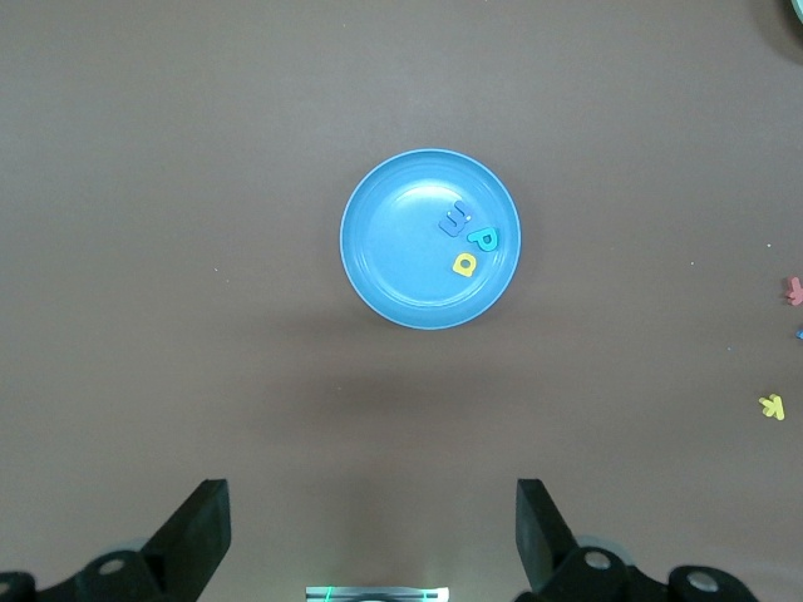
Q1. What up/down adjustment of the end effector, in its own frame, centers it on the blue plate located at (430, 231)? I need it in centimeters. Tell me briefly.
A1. The gripper should go 11 centimeters up.

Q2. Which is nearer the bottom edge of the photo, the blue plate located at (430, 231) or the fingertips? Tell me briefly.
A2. The fingertips are nearer the bottom of the photo than the blue plate located at (430, 231).

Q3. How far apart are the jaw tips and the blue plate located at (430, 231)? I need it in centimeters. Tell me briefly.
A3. That's about 41 centimeters.

